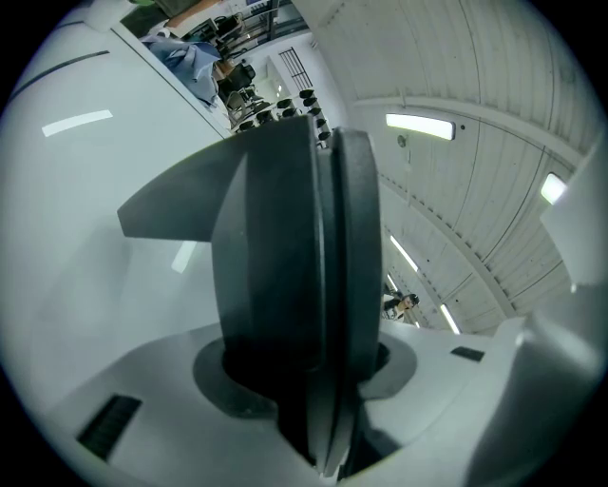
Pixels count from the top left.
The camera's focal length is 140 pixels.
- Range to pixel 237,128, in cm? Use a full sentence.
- Pixel 237,128 is at a depth of 192.8cm.
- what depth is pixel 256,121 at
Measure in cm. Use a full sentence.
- Pixel 256,121 sits 190.2cm from the camera.
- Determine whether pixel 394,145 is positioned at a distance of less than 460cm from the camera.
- Yep
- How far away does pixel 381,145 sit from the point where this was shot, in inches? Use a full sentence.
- Pixel 381,145 lies at roughly 104.2in from the camera.
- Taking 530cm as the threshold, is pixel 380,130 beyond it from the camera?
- Nope
